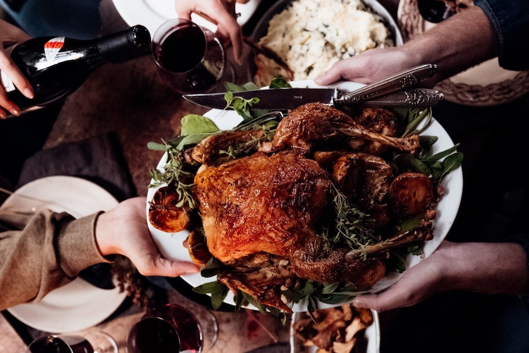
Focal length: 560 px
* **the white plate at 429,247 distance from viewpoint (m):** 0.718
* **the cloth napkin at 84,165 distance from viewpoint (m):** 0.921
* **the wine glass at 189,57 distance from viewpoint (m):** 0.833
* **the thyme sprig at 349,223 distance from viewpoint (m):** 0.677
